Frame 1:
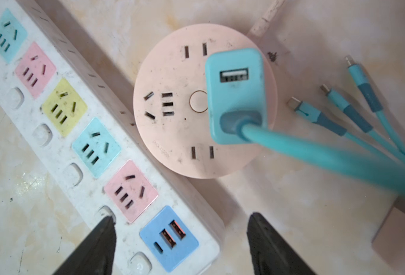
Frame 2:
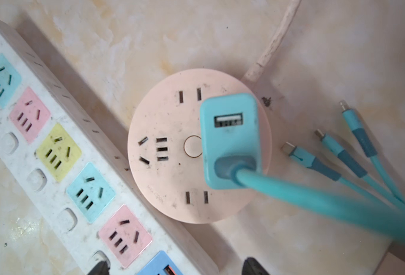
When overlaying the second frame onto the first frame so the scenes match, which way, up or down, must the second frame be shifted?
up
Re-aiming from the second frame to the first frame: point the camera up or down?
down
